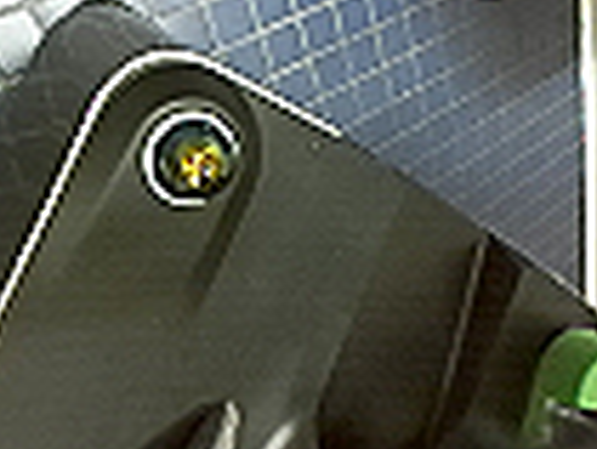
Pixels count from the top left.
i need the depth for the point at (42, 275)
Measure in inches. ~9.8 inches
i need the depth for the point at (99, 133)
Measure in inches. ~9.8 inches
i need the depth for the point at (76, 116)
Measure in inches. ~10.0 inches
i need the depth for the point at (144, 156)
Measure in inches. ~10.2 inches
